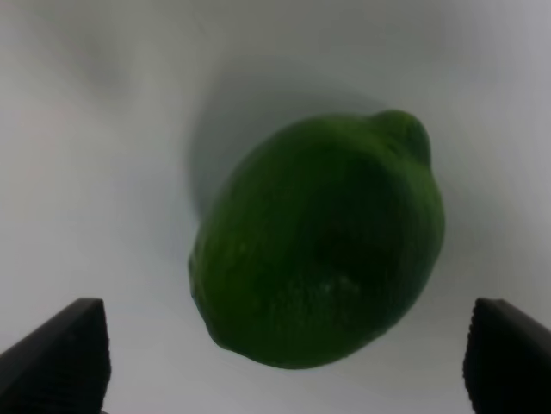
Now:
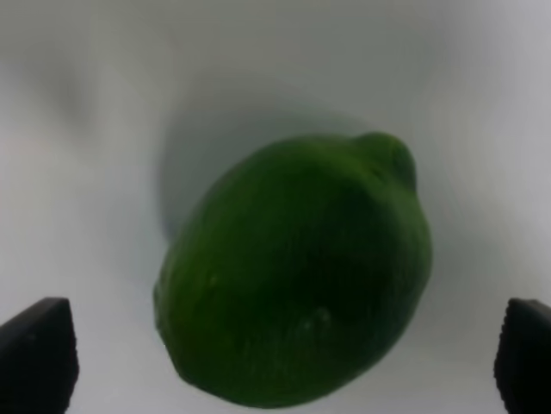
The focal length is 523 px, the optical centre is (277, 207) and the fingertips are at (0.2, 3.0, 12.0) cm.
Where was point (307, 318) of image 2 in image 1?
[327, 281]
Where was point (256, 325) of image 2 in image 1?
[280, 288]
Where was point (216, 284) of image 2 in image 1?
[245, 251]
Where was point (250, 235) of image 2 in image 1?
[274, 204]
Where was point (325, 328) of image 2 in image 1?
[344, 290]
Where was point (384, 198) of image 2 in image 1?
[398, 171]
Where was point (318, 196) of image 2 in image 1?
[335, 168]
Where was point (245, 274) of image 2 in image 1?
[270, 240]
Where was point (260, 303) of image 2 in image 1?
[283, 267]
